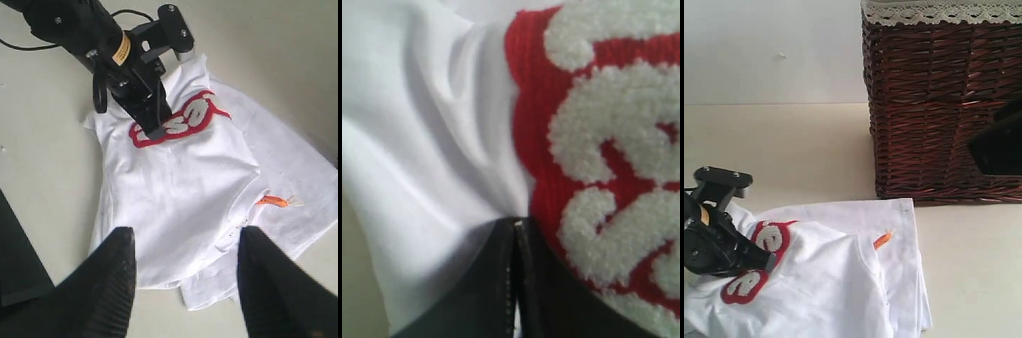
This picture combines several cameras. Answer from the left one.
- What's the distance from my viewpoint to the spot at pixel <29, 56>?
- ~61.3 centimeters.
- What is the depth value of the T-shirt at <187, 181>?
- ~46.7 centimeters.
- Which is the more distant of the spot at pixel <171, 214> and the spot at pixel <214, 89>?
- The spot at pixel <214, 89>.
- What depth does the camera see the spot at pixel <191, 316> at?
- ~40.9 centimeters.
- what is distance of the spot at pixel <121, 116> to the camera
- ~52.7 centimeters.
